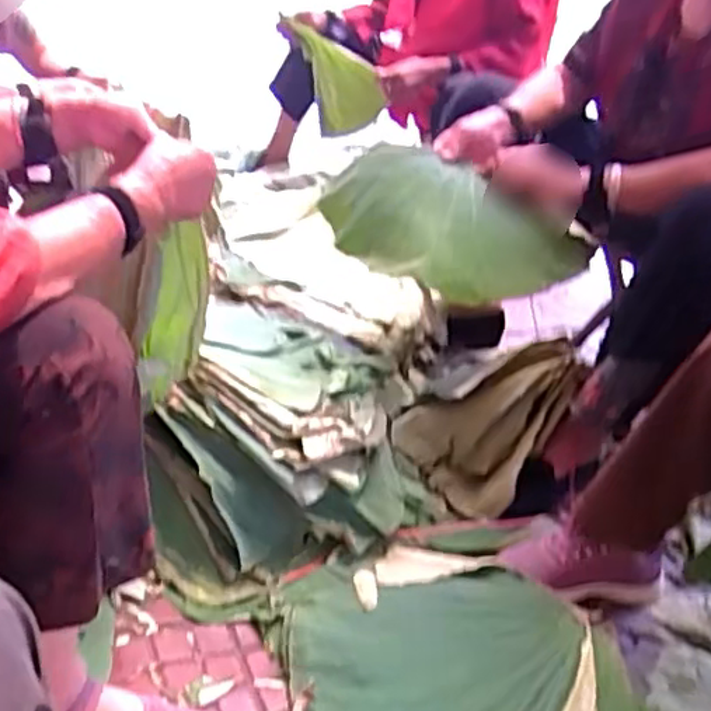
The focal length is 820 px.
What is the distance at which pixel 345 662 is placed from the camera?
2.969 ft

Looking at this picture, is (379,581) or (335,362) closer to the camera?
(379,581)

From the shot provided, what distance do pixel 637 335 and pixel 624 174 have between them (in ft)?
0.760

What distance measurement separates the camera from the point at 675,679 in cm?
98.1

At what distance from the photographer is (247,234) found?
1538 millimetres

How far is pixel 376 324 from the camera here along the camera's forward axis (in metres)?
1.379

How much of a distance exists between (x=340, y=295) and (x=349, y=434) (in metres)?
0.393

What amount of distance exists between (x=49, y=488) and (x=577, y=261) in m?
0.801

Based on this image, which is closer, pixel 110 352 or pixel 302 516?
pixel 110 352

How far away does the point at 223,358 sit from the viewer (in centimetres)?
114.3

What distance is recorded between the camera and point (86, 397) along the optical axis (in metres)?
0.656

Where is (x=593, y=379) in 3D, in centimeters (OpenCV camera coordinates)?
(31.9, 3.4, 113.6)

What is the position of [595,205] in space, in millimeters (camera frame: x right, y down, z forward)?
(340, -212, 1224)

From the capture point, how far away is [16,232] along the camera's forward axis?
628 mm

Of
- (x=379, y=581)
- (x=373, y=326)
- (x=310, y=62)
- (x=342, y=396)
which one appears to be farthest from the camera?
(x=310, y=62)

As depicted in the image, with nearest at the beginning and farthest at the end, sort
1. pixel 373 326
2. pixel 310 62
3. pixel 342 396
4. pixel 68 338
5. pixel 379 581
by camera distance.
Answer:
pixel 68 338 → pixel 379 581 → pixel 342 396 → pixel 373 326 → pixel 310 62

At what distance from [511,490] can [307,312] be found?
1.450ft

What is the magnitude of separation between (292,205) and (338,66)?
0.538 meters

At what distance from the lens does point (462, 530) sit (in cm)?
113.5

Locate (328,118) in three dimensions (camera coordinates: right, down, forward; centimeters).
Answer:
(-7.1, -58.9, 210.8)

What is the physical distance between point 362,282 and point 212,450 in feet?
1.615

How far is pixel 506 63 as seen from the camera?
1.817 meters

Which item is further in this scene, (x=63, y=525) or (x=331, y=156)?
(x=331, y=156)
